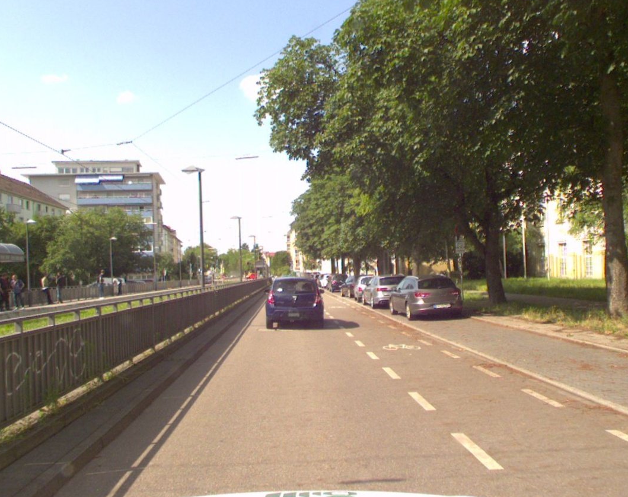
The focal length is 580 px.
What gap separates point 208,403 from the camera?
6.96 meters

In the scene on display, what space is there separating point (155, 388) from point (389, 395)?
9.88 ft

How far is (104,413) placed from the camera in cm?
594

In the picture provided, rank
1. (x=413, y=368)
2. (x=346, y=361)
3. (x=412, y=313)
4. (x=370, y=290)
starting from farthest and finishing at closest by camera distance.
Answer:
(x=370, y=290) → (x=412, y=313) → (x=346, y=361) → (x=413, y=368)

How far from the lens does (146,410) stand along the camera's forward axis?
6.58 m

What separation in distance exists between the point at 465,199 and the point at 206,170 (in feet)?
37.3

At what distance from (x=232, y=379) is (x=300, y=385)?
118 cm

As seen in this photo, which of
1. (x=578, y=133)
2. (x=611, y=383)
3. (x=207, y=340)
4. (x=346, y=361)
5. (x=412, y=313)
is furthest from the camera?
(x=412, y=313)

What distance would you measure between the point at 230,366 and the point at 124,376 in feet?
8.74

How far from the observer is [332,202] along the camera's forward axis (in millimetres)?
43977

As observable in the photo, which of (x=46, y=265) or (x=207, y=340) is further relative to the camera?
(x=46, y=265)

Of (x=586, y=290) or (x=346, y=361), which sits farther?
(x=586, y=290)

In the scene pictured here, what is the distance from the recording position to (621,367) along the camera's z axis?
8717 mm

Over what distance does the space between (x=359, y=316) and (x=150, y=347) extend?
40.9 ft

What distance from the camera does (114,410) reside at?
604 centimetres

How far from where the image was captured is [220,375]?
8853mm

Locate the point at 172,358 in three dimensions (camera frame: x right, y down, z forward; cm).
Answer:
(-245, 188, 977)

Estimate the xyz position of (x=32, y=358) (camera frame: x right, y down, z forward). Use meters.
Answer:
(-2.60, 1.00, 5.20)

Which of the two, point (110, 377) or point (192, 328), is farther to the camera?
point (192, 328)

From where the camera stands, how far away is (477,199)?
24.1m

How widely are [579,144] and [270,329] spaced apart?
9.31 metres

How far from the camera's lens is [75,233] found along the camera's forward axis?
66206mm

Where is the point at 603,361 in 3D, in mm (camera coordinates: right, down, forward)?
(4602, 1795, 9195)
